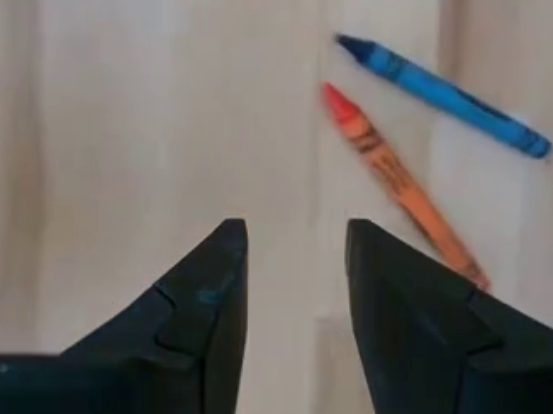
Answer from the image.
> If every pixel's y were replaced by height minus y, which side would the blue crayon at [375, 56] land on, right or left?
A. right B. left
A.
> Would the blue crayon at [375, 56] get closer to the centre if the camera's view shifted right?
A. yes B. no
A.
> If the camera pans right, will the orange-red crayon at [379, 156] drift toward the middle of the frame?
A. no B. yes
B.
